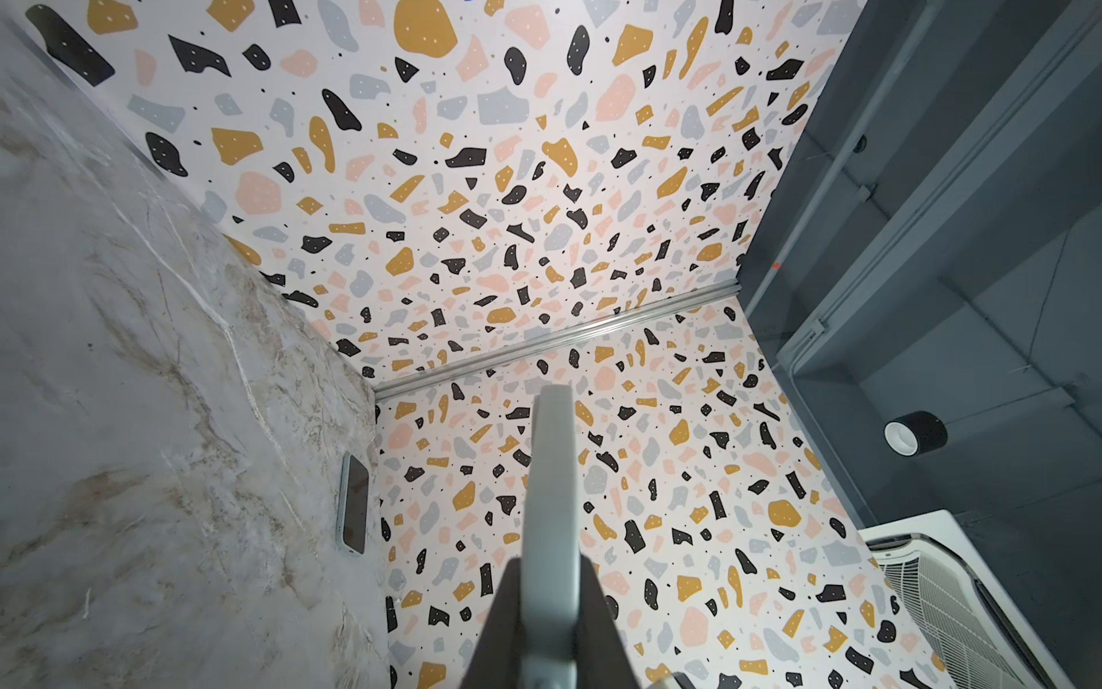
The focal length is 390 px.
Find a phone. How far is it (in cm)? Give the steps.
Pixel: (353, 475)
Edges: (350, 550), (355, 458)
Apparent size = √((355 − 350)² + (550 − 458)²) = 92 px
Actual size ≈ 14.4 cm
Distance from the camera = focal length × actual size / apparent size = 390 × 14.4 / 92 = 61.0 cm
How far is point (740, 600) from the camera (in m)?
0.747
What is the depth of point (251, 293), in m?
0.535
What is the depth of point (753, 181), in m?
0.760
